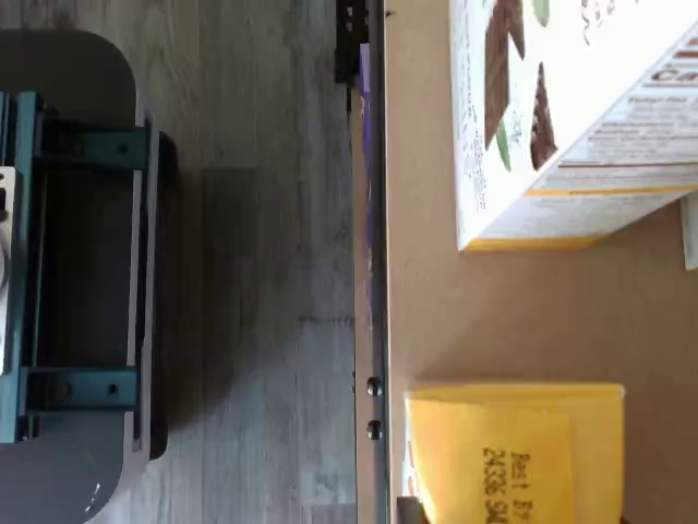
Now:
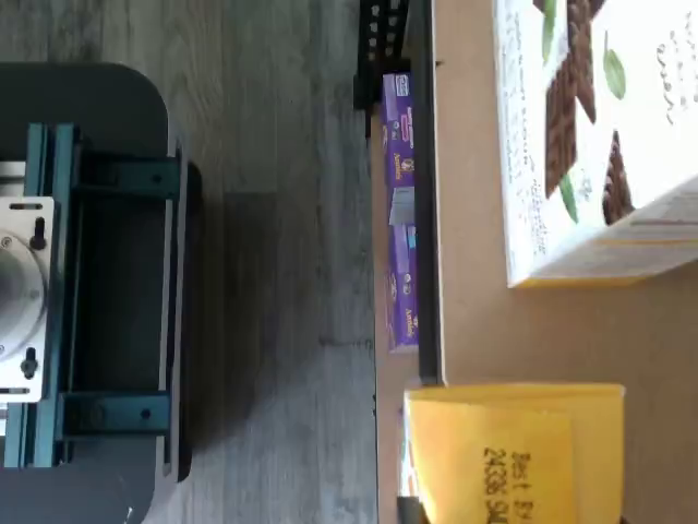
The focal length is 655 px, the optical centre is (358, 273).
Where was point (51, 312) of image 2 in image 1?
[13, 286]
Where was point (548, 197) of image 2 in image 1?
[487, 147]
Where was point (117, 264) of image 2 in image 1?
[84, 237]
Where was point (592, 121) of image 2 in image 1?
[522, 56]
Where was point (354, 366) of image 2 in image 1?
[334, 343]
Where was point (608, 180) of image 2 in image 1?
[534, 120]
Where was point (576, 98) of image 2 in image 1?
[508, 34]
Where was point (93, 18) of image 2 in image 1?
out of view
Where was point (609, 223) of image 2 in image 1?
[536, 167]
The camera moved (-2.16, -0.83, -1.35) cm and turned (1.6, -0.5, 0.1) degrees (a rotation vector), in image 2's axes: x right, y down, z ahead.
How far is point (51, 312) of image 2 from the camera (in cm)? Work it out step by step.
Match in image 1: (13, 286)
Lens distortion: small
Corrected for the turn = (13, 286) rotated by (-1.6, 0.5, -0.1) degrees = (20, 305)
Parallax in x = 20 - 51 = -31 px
Pixels from centre = 20 - 358 = -338 px
Depth = (focal length * move right - pixels from centre * move ahead) / parallax = (655 * (-2.16) - (-338) * (-1.35)) / (-31) = (-1414.8 - 456.3) / (-31) = -1871.1 / (-31) = 60.4 cm
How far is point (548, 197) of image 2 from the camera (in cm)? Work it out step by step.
Match in image 1: (487, 147)
Lens distortion: small
Corrected for the turn = (487, 147) rotated by (-1.6, 0.5, -0.1) degrees = (492, 165)
Parallax in x = 492 - 548 = -56 px
Pixels from centre = 492 - 358 = 134 px
Depth = (focal length * move right - pixels from centre * move ahead) / parallax = (655 * (-2.16) - 134 * (-1.35)) / (-56) = (-1414.8 - (-180.9)) / (-56) = -1233.9 / (-56) = 22.0 cm
